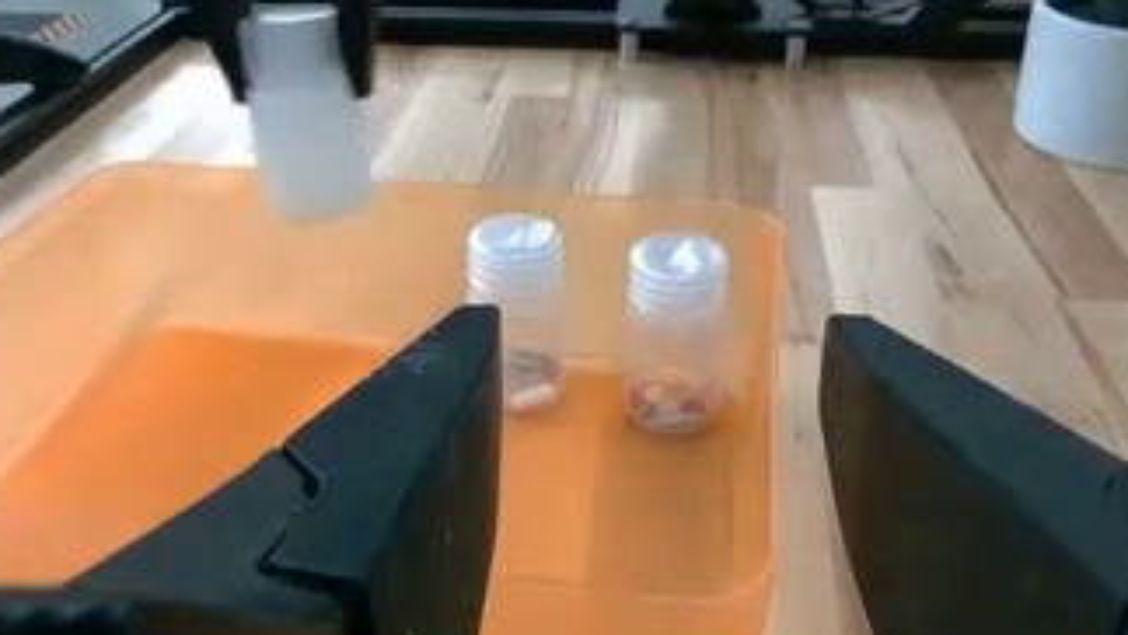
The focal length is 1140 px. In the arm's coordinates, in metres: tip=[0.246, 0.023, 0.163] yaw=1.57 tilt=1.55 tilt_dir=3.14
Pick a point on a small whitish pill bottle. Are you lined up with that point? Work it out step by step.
Small whitish pill bottle: at (515, 242)
Spot straight below the gripper: below the picture
Offset right in the picture ≈ -0.033 m
Offset up in the picture ≈ 0.252 m
Picture right, in the arm's axes = (cos(yaw), sin(yaw)) = (cos(1.57), sin(1.57)) = (0.001, 1.000)
Picture up, in the arm's axes = (-sin(yaw), cos(yaw)) = (-1.000, 0.001)
Move = offset right × picture right + offset up × picture up = -0.033 × (0.001, 1.000) + 0.252 × (-1.000, 0.001) = (-0.252, -0.033) m
Target = tip + move = (0.246, 0.023) + (-0.252, -0.033) = (-0.006, -0.010) m
Length of the move = √((-0.252)² + (-0.033)²) = 0.254 m
Lined up (within 0.02 m)? 0.254 ≥ 0.02, so no
